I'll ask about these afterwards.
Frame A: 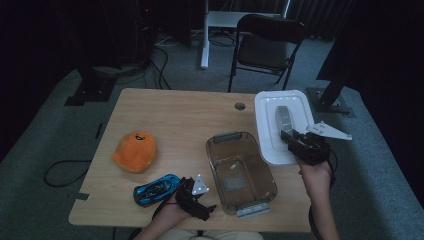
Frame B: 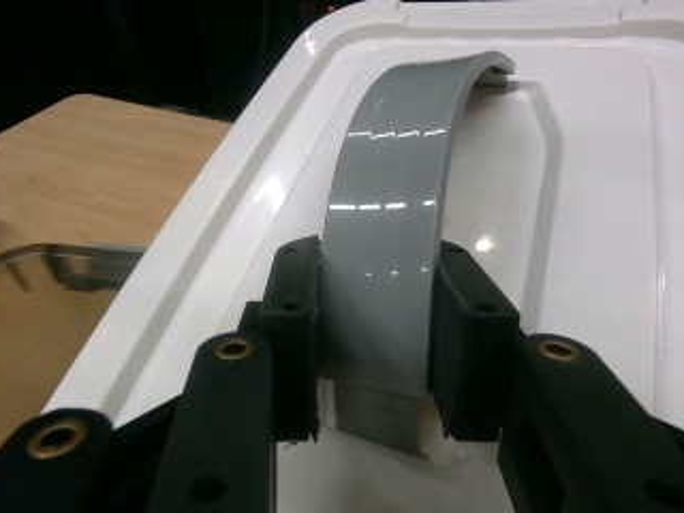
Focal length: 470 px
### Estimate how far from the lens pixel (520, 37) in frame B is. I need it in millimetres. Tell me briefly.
The camera is 210mm from pixel (520, 37) in frame B.

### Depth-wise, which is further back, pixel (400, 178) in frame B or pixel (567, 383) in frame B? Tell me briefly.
Pixel (400, 178) in frame B.

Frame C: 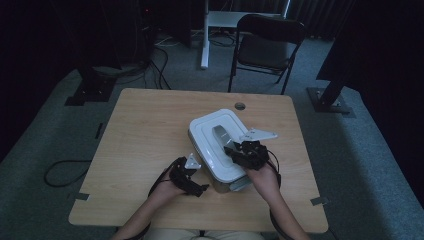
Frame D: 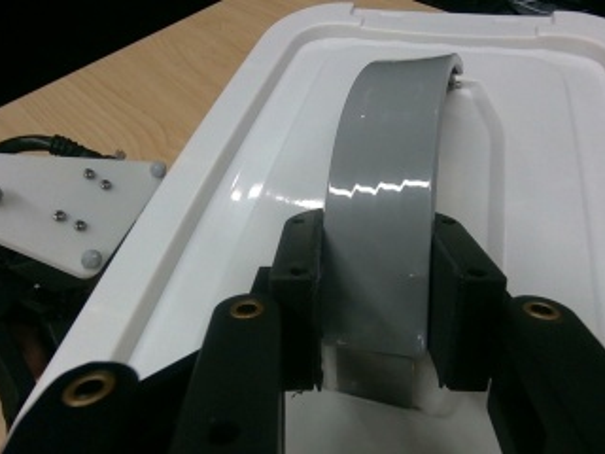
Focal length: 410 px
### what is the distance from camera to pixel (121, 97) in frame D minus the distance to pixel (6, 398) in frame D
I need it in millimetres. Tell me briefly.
By about 269mm.

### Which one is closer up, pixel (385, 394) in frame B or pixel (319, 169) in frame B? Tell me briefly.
Pixel (385, 394) in frame B is closest.

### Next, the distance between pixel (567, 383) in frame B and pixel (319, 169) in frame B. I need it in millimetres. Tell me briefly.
Just about 131mm.

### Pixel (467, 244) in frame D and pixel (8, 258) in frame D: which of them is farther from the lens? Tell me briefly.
Pixel (8, 258) in frame D is farther.

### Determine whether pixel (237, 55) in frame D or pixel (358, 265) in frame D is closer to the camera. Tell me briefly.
That would be pixel (358, 265) in frame D.

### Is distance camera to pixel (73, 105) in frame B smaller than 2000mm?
yes

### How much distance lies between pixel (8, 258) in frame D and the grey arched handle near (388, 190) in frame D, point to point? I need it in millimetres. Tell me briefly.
That's roughly 157mm.

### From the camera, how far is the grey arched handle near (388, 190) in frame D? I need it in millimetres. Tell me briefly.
Maybe 98mm.

